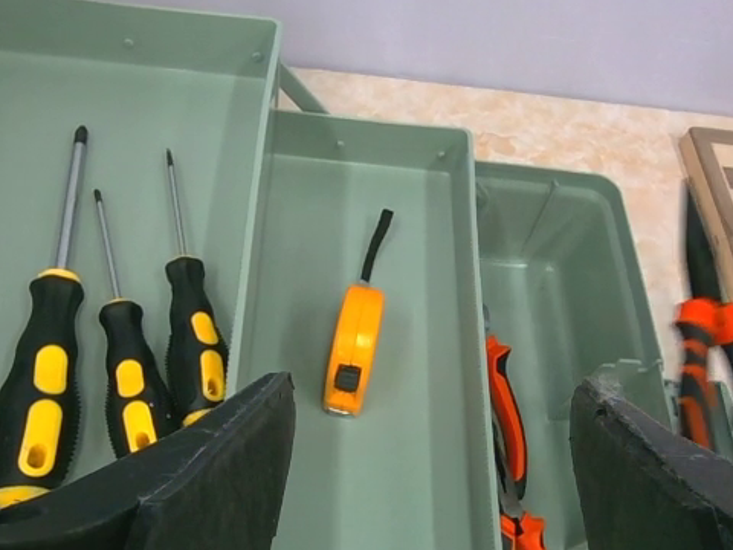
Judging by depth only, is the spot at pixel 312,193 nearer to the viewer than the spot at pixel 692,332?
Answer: No
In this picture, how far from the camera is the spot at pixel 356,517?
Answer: About 33 centimetres
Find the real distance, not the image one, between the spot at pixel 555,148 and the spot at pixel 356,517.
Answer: About 47 centimetres
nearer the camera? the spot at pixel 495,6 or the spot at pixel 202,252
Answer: The spot at pixel 202,252
